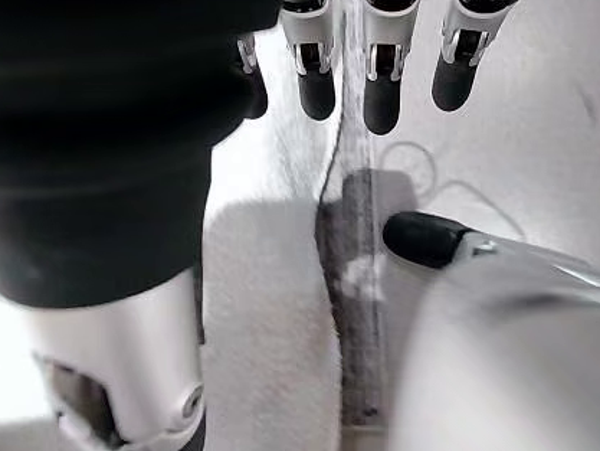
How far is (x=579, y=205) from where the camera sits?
0.60 meters

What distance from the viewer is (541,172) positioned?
0.61 metres

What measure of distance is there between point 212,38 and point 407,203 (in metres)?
0.59

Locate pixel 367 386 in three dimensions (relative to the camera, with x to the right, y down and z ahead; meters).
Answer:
(0.095, 0.224, 0.630)

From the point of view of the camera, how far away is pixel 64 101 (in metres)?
0.07

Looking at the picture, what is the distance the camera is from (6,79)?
2.48 inches

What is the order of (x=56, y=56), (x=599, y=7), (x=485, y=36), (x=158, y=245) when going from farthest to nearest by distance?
(x=599, y=7) > (x=485, y=36) > (x=158, y=245) > (x=56, y=56)

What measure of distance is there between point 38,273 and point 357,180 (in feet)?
1.87

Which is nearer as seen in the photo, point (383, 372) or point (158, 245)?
point (158, 245)

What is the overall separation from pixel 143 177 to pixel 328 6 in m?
0.10

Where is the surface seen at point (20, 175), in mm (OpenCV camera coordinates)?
(-41, -7, 69)

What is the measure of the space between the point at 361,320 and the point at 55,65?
1.992ft

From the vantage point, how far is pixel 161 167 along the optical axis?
77 mm

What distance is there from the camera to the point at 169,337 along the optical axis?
0.10 meters

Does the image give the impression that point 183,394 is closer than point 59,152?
No

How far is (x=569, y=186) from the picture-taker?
1.983 feet

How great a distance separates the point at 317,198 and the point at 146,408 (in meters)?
0.43

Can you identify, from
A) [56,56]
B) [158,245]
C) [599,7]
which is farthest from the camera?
[599,7]

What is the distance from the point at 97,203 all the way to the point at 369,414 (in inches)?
24.60

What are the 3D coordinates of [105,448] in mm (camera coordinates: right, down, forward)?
(-43, 50, 105)

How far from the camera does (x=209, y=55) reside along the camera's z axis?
0.08m

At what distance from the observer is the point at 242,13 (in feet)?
0.25

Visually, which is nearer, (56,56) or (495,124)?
(56,56)
